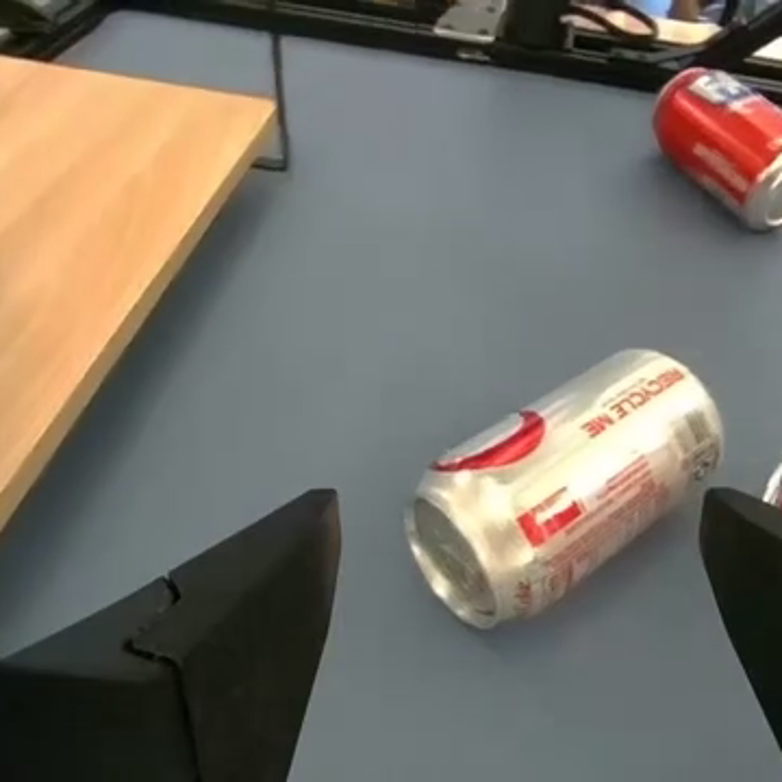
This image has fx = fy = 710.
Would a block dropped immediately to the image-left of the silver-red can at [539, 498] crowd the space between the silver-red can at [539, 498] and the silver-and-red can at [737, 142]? no
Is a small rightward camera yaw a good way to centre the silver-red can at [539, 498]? yes
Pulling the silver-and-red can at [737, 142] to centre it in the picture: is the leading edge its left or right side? left
